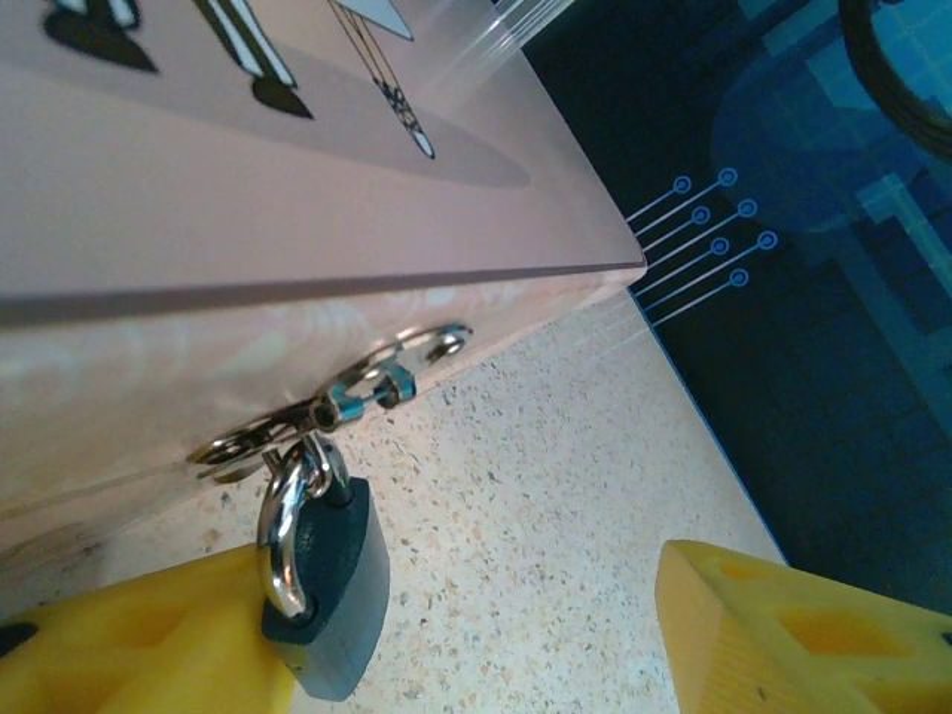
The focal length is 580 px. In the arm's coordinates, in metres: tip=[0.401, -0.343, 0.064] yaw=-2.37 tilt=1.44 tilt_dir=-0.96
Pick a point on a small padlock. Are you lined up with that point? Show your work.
Small padlock: pixel (322, 549)
Going straight down, the gripper lands at: (285, 656)
Offset right in the picture: about -0.027 m (as if seen from straight overhead; perspective puts the point's pixel right of the landing spot)
Offset up in the picture: about -0.008 m (as if seen from straight overhead; perspective puts the point's pixel above the landing spot)
Picture right, in the arm's axes = (cos(yaw), sin(yaw)) = (cos(-2.37), sin(-2.37)) = (-0.717, -0.697)
Picture up, in the arm's axes = (-sin(yaw), cos(yaw)) = (0.697, -0.717)
Move = offset right * picture right + offset up * picture up = -0.027 * (-0.717, -0.697) + (-0.008) * (0.697, -0.717) = (0.014, 0.025) m
Target = tip + move = (0.401, -0.343) + (0.014, 0.025) = (0.415, -0.318) m
Distance to move = sqrt(0.014^2 + 0.025^2) = 0.029 m
Lined up (within 0.02 m)? 0.029 >= 0.02, so no
